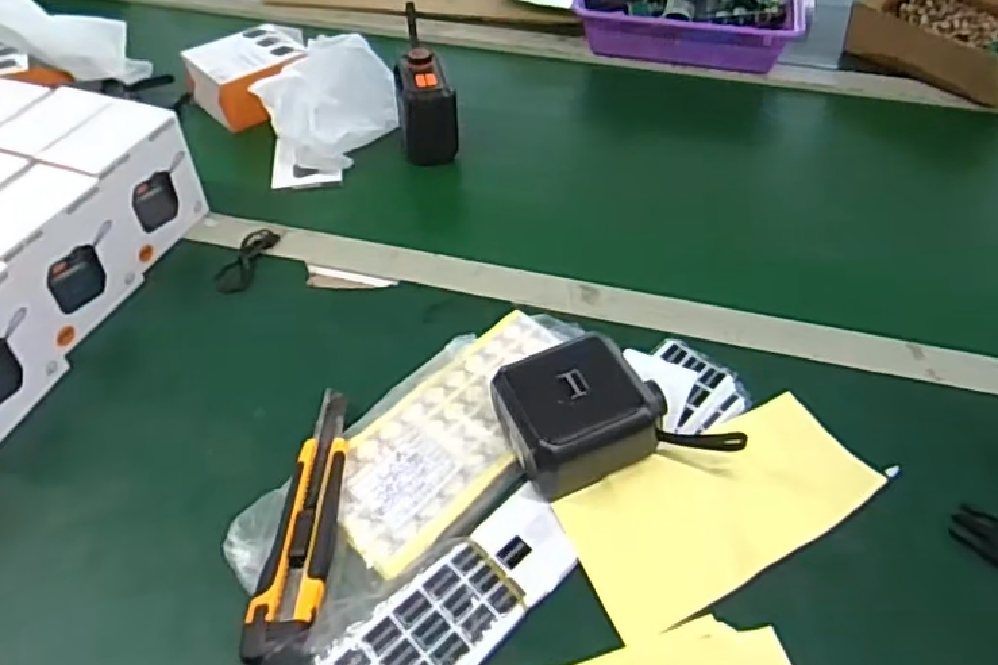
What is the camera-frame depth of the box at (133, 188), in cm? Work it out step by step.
Edge pixels: (91, 114), (193, 229)
True size across the view ≈ 13.6 cm
Size in the image = √((193 - 91)² + (229 - 114)²) = 154 px
Focal length ≈ 770 px
Distance = focal length · true size / size in the image = 770 · 13.6 / 154 = 68.0 cm
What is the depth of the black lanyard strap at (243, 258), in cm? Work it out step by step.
Edge pixels: (271, 229), (222, 293)
True size across the view ≈ 7.2 cm
Size in the image = √((271 - 222)² + (293 - 229)²) = 81 px
Distance = focal length · true size / size in the image = 770 · 7.2 / 81 = 68.4 cm
